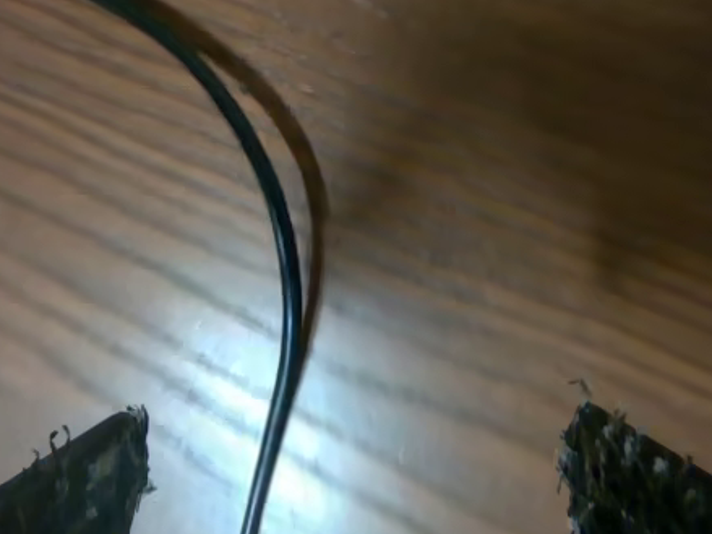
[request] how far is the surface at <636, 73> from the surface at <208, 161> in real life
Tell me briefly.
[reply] roughly 4.1 inches
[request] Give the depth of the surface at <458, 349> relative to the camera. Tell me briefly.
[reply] Roughly 5.4 inches.
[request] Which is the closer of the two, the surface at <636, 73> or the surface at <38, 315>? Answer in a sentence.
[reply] Pretty sure it's the surface at <636, 73>.
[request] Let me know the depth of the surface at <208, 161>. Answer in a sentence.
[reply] It's about 5.4 inches away.
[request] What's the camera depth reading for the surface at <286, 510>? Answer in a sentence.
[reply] I'd say 6.1 inches.
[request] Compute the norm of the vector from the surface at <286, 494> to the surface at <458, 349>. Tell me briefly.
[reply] ~2.7 inches
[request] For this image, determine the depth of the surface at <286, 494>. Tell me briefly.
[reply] Close to 6.1 inches.
